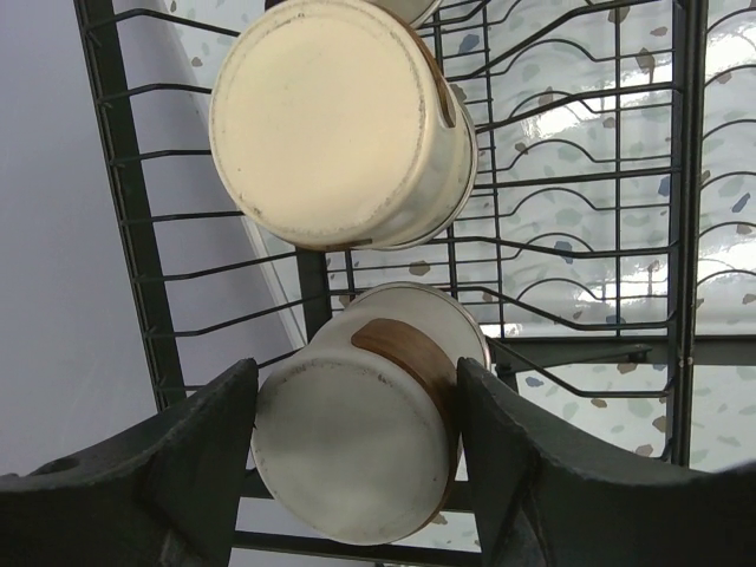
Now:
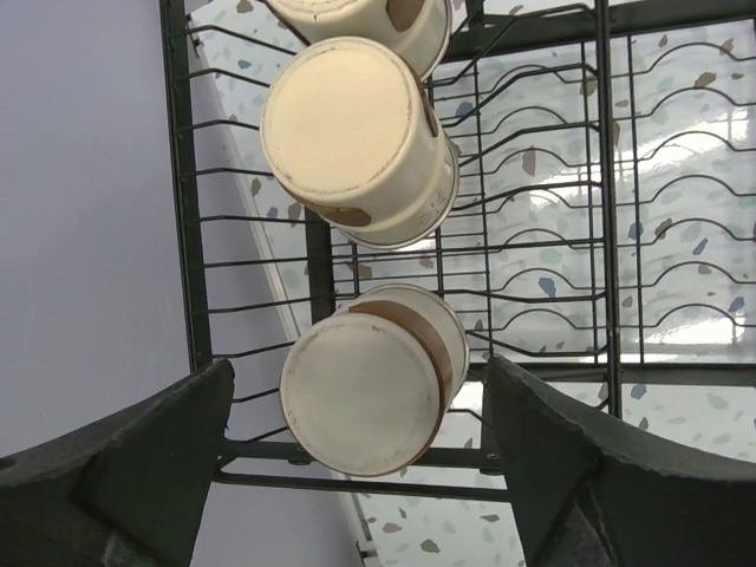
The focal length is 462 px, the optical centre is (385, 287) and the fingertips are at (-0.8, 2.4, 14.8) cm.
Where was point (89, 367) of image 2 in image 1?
[45, 384]
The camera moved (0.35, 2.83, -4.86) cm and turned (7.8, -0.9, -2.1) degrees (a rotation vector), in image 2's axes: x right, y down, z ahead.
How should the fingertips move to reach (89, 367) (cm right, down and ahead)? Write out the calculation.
Same point in image 1: (45, 384)
Lens distortion: small
Corrected for the turn = (45, 384) rotated by (-7.8, 0.9, 2.1) degrees = (39, 437)
Shift in y = 437 - 367 = 70 px
Pixels from centre = 437 - 287 = 150 px
Depth = (focal length × move down - pixels from centre × move ahead) / shift = (462 × 2.83 - 150 × (-4.86)) / 70 = (1307.46 - (-729)) / 70 = 2036.46 / 70 = 29.1 cm
Right of the camera ≈ -18.9 cm
Down from the camera ≈ 5.1 cm
Offset = (right, down, depth) - fingertips = (-18.9, 5.1, 29.1) - (-0.8, 2.4, 14.8) = (-18.1, 2.7, 14.3) cm
Would closing now pinch that exact spot? no
